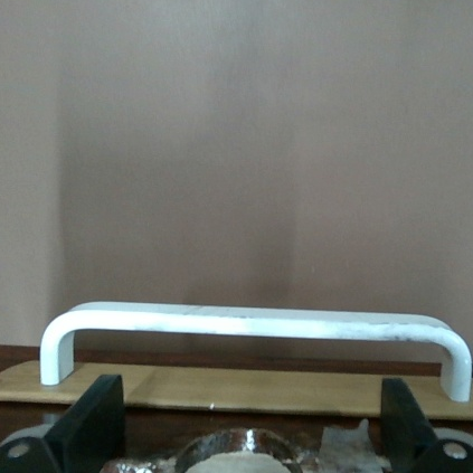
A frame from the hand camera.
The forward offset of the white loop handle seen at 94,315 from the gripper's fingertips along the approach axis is 2.8 centimeters.
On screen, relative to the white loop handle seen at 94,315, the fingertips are lower.
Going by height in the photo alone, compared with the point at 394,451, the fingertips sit higher.
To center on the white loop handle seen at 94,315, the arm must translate left.
